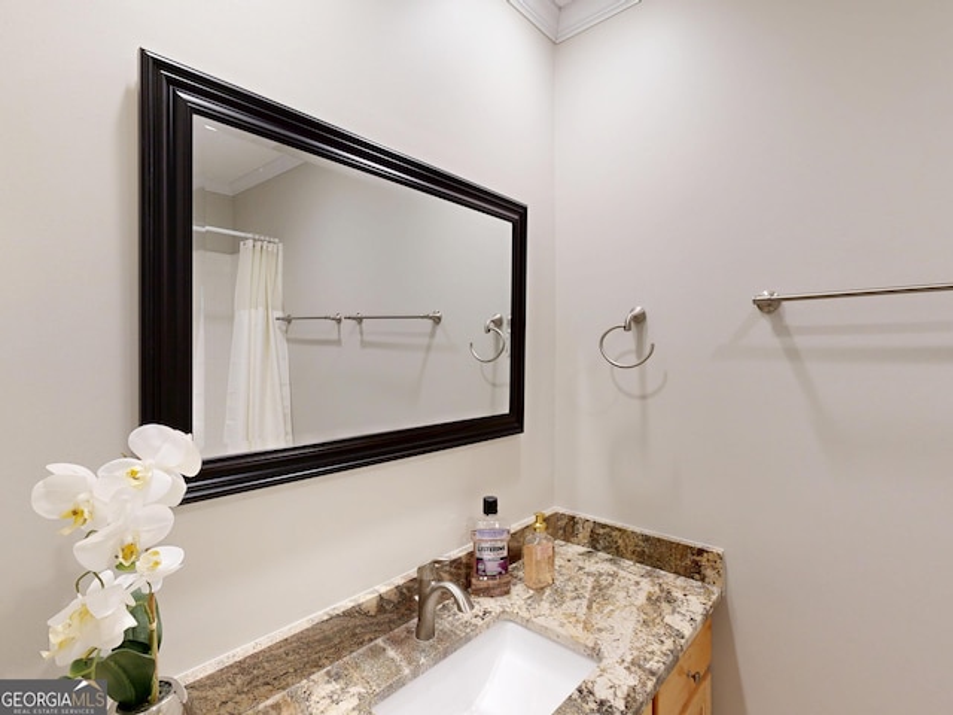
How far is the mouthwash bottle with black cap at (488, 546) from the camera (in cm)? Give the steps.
Opposite edges: (494, 495), (490, 597)
Physical size ≈ 25.3 cm
Size in the image = √((494 − 490)² + (597 − 495)²) = 102 px
Focal length ≈ 480 px
Depth = focal length × physical size / size in the image = 480 × 25.3 / 102 = 119.1 cm
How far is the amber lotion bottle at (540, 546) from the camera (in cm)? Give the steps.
Opposite edges: (538, 512), (538, 589)
Physical size ≈ 20.1 cm
Size in the image = 589 − 512 = 77 px
Depth = focal length × physical size / size in the image = 480 × 20.1 / 77 = 125.3 cm
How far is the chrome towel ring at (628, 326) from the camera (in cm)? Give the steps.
Opposite edges: (599, 351), (646, 313)
Physical size ≈ 17.4 cm
Size in the image = √((646 − 599)² + (351 − 313)²) = 60 px
Depth = focal length × physical size / size in the image = 480 × 17.4 / 60 = 139.2 cm
